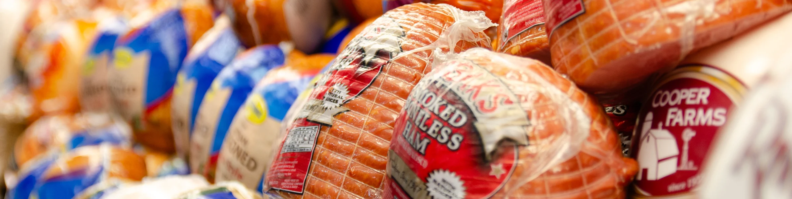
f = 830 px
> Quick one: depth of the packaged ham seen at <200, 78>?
1.186m
